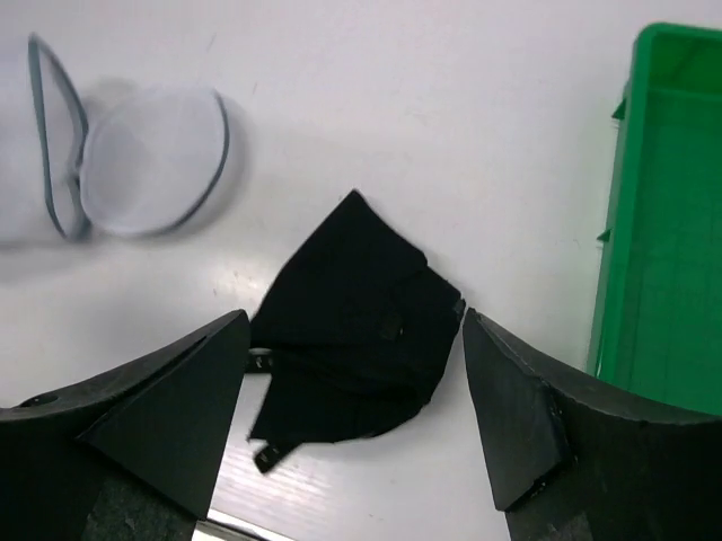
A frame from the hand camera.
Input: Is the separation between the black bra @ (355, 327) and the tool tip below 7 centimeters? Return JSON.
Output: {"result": false}
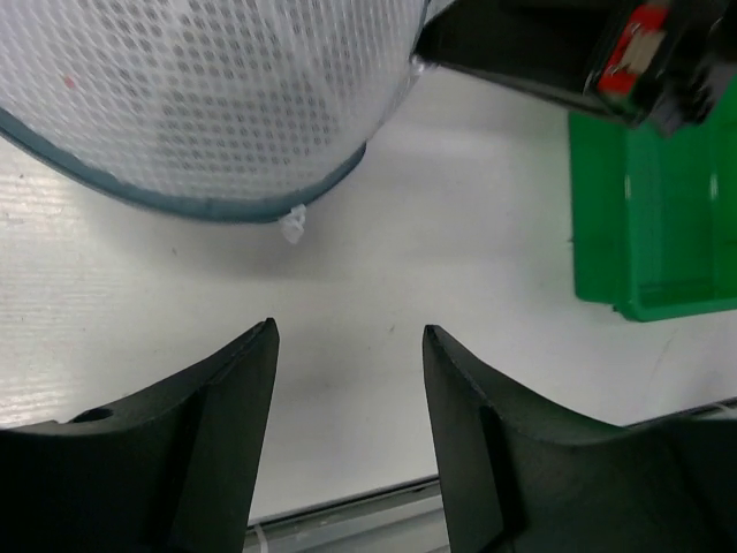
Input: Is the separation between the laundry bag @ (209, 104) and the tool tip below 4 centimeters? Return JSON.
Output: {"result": false}
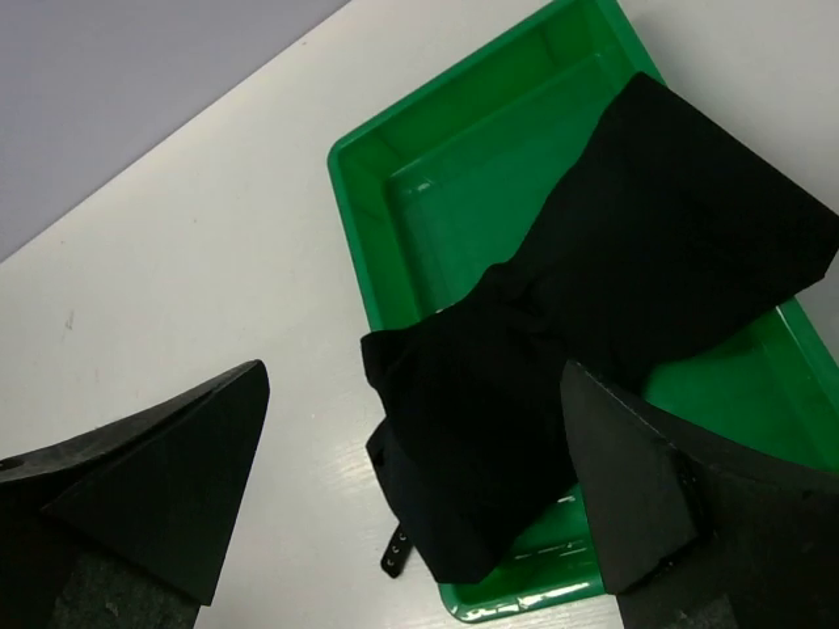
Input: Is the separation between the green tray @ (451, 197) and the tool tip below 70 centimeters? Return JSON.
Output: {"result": true}
